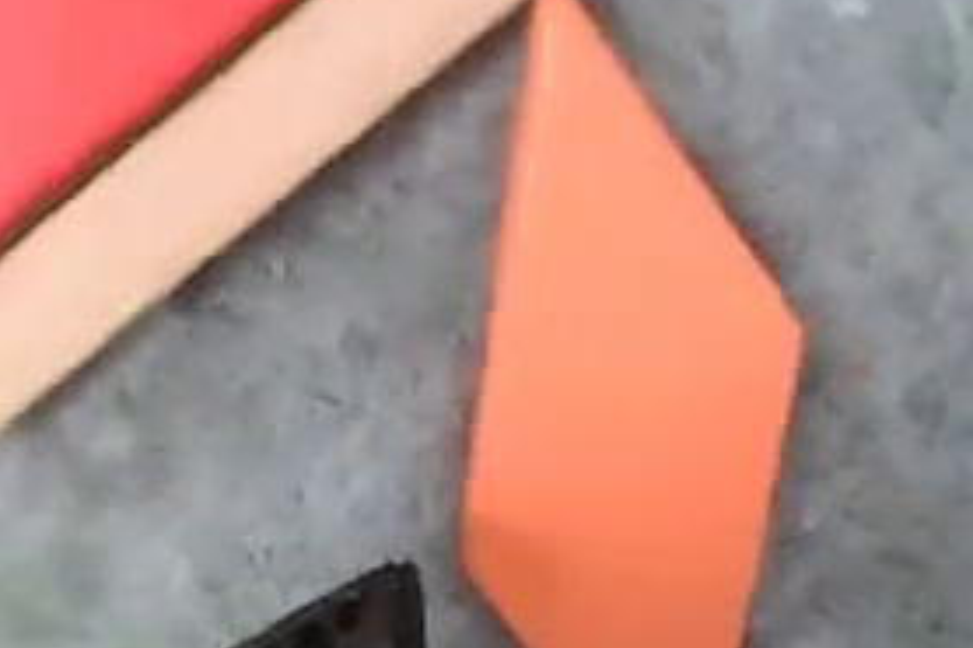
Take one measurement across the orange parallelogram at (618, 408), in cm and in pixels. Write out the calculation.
Physical span: about 2.7 cm
Opposite edges: (478, 390), (787, 431)
Apparent span = sqrt((787 - 478)^2 + (431 - 390)^2) = 312 px
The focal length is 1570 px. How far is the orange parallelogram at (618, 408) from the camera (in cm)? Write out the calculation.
Distance from the camera = focal length * physical span / apparent span = 1570 * 2.7 / 312 = 13.6 cm
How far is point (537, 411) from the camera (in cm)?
13.0
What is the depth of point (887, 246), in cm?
14.0
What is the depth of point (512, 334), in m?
0.129
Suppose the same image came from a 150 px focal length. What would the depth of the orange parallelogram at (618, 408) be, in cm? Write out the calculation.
Distance from the camera = focal length * physical span / apparent span = 150 * 2.7 / 312 = 1.3 cm
